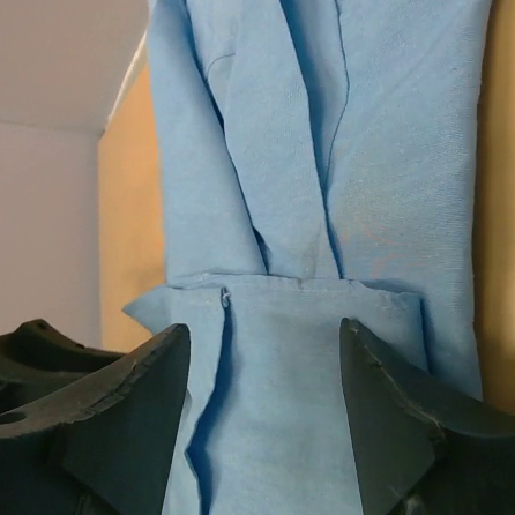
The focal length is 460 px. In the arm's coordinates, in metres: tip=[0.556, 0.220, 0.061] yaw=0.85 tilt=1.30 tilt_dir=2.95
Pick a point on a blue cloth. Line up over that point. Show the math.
Blue cloth: at (315, 113)
Spot straight below the gripper: (320, 331)
Gap right in the picture ≈ 0.002 m
Gap up in the picture ≈ 0.078 m
Picture right, in the arm's axes = (cos(yaw), sin(yaw)) = (cos(0.85), sin(0.85)) = (0.660, 0.751)
Picture up, in the arm's axes = (-sin(yaw), cos(yaw)) = (-0.751, 0.660)
Move = gap right × picture right + gap up × picture up = 0.002 × (0.660, 0.751) + 0.078 × (-0.751, 0.660) = (-0.057, 0.053) m
Target = tip + move = (0.556, 0.220) + (-0.057, 0.053) = (0.499, 0.273) m
Length of the move = √((-0.057)² + 0.053²) = 0.078 m
Already lined up (within 0.02 m)? 0.078 ≥ 0.02, so no
